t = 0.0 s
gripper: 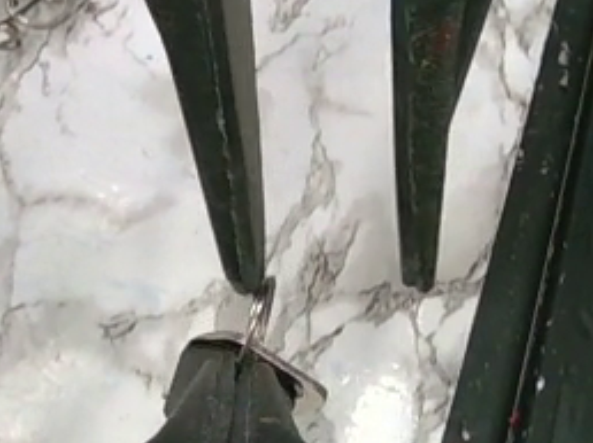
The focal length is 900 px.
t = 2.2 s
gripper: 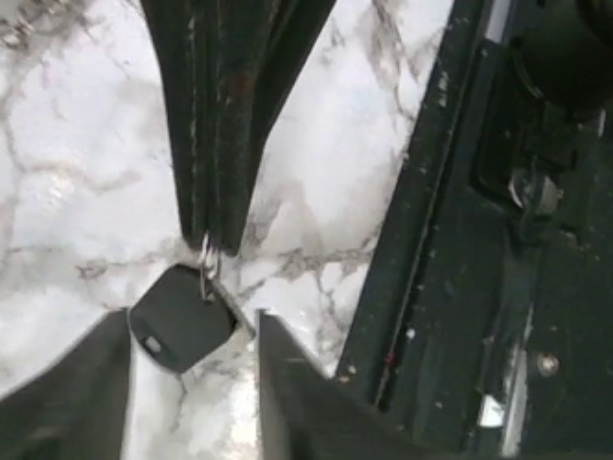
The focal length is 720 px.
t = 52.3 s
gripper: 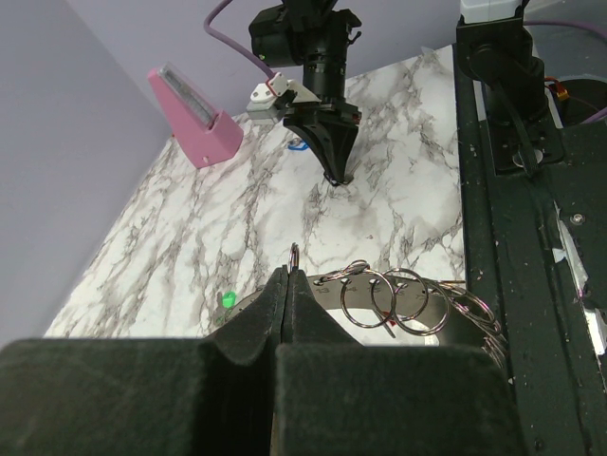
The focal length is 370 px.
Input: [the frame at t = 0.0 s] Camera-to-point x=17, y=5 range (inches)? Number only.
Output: 14.2
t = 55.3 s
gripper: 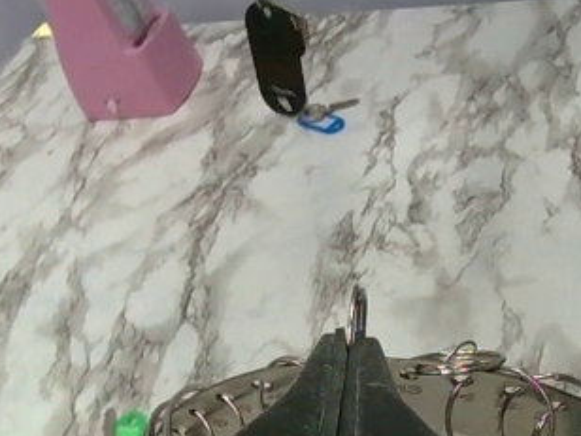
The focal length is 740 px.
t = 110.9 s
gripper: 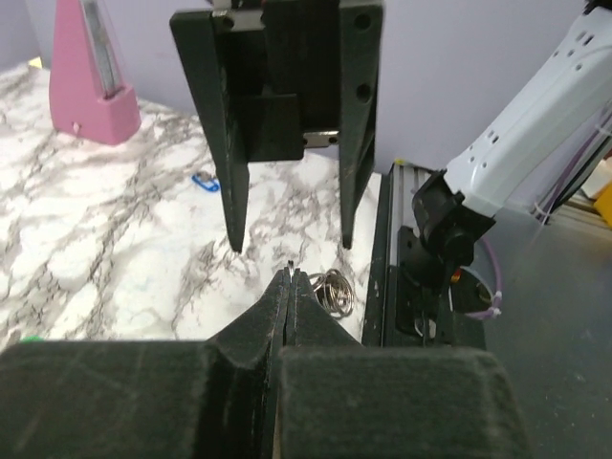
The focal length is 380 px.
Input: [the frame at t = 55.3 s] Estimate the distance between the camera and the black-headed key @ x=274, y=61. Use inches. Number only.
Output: 11.3
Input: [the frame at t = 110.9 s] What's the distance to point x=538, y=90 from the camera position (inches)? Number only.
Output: 13.4
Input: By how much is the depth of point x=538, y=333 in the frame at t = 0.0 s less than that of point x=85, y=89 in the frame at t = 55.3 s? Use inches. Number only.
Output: 15.5
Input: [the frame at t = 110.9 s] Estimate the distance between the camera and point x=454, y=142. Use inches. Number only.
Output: 27.6
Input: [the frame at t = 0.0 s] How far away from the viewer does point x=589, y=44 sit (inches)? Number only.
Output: 16.8
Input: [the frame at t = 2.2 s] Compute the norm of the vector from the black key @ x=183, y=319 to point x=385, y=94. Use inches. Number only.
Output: 11.3
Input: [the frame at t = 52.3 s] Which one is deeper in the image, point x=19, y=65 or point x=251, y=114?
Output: point x=19, y=65
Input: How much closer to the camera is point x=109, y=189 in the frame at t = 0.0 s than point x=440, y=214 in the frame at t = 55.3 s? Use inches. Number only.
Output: 7.5
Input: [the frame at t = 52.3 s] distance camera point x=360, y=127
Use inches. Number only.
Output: 24.3
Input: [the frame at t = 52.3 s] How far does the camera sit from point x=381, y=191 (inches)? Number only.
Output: 19.8
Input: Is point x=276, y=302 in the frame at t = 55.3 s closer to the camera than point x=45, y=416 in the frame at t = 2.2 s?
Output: No
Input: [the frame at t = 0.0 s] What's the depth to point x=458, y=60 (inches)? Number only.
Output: 4.9
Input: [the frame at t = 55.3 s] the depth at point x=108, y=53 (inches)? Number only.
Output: 28.0
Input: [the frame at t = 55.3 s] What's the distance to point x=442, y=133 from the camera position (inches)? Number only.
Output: 23.4
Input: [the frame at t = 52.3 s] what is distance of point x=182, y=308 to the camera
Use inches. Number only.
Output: 21.2
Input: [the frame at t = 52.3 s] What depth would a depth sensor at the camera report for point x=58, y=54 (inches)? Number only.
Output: 29.8
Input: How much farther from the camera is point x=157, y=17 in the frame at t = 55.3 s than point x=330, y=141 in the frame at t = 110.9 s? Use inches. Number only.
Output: 19.2
